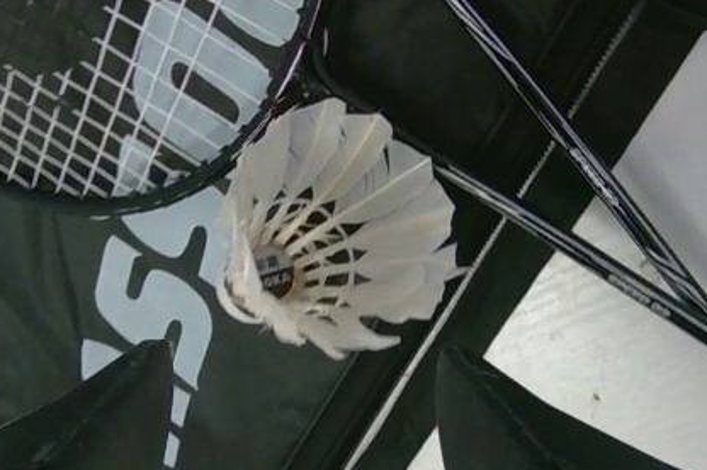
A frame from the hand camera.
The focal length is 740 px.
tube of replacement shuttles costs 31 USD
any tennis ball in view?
No, none visible.

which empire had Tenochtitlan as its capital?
Tenochtitlan was the capital of the Aztec Empire.

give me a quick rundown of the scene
A feathered shuttlecock sits on a dark bag with big pale lettering. A strung racket head is at the upper left, and two dark shafts run across the right side over a pale surface. Two dark gripper fingers show at the bottom edge.

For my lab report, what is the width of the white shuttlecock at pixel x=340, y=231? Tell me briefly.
Looks like 6.4 cm.

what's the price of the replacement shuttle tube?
31 USD

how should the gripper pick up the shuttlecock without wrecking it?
Grip it lightly and avoid crushing or bending the feathers.

